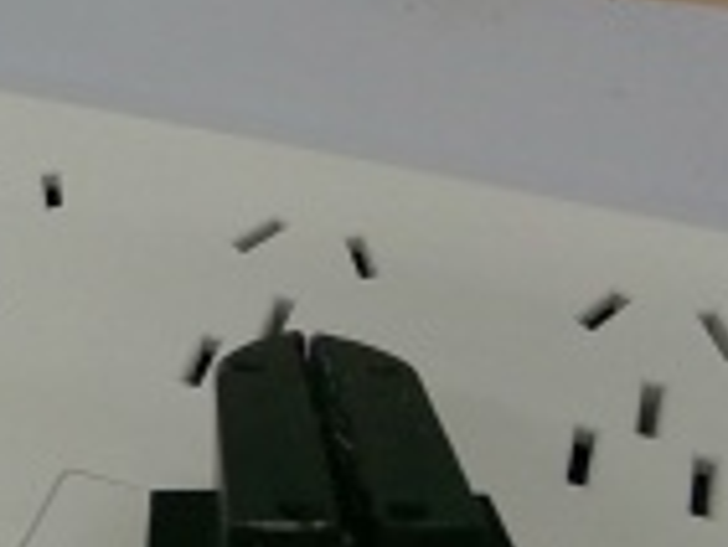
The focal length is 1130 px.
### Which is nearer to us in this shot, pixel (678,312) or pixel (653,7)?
pixel (678,312)

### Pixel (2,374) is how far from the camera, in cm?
12.7 centimetres

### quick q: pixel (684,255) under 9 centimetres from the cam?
no

